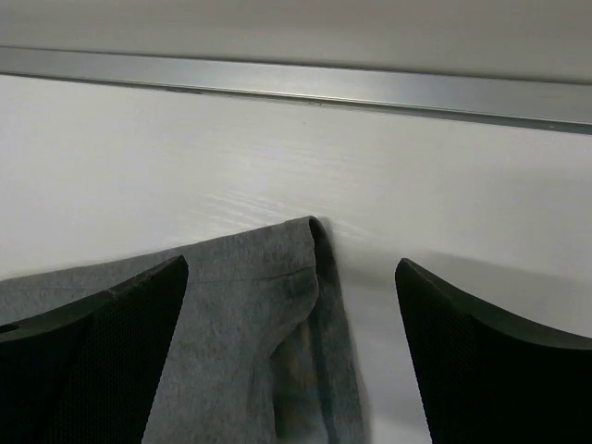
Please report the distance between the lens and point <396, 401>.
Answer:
18.2 centimeters
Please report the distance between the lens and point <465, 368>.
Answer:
8.5 centimeters
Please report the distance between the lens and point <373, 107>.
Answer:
20.6 centimeters
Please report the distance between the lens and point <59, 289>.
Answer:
23.9 centimeters
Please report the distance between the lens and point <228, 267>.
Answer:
21.0 centimeters
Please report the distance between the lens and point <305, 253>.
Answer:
19.7 centimeters
